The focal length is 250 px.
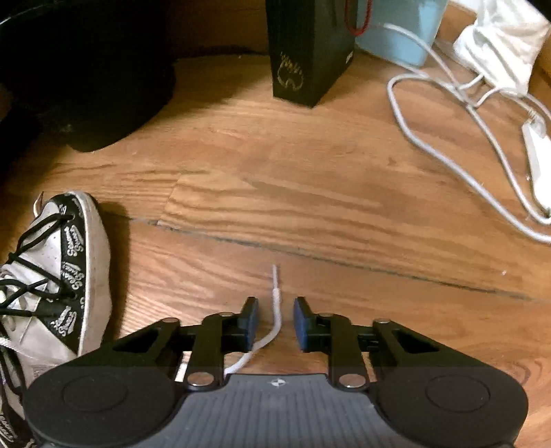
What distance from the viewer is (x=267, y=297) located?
0.184m

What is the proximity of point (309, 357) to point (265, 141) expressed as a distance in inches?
7.99

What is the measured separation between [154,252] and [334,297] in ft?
0.497

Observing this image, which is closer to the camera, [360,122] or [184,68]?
[360,122]

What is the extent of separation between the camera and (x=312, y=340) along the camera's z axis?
0.099 metres

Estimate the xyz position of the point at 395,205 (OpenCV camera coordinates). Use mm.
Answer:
(109, -35, 211)

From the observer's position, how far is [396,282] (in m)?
0.184

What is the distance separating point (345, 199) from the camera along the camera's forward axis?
0.704 ft

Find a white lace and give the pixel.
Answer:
[276, 310]

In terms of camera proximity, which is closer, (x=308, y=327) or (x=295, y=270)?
(x=308, y=327)

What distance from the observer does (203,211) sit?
0.215m

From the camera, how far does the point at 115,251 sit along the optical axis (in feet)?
0.666

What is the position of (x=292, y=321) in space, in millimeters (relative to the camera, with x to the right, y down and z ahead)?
(12, 55, 176)

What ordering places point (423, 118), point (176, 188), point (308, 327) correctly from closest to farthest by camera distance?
point (308, 327) < point (176, 188) < point (423, 118)

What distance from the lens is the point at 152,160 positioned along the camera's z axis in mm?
245

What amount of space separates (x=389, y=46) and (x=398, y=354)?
1.500ft

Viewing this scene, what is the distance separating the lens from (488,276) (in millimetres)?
178

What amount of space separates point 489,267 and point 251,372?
0.234 m
